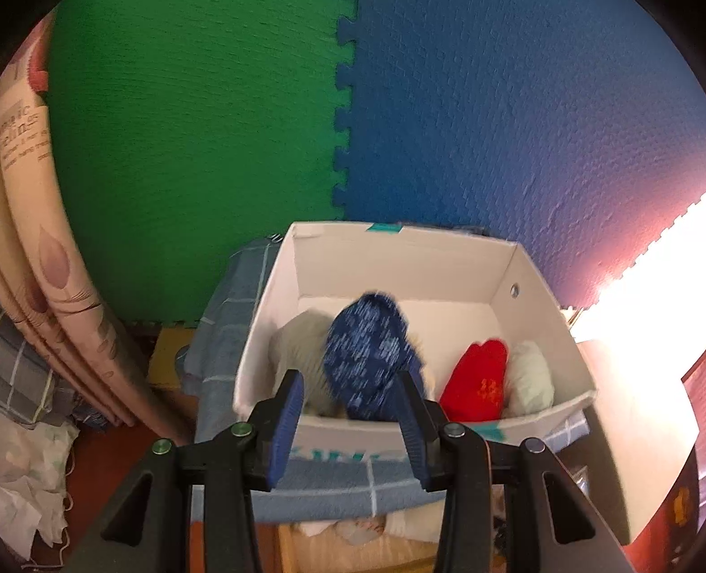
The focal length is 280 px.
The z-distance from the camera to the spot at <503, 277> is 0.36 m.
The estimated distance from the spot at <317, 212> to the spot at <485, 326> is 0.34 m.
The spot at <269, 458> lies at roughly 0.06 m from the camera.
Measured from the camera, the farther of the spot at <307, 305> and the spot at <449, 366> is the spot at <307, 305>.
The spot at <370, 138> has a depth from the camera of 0.40 m.
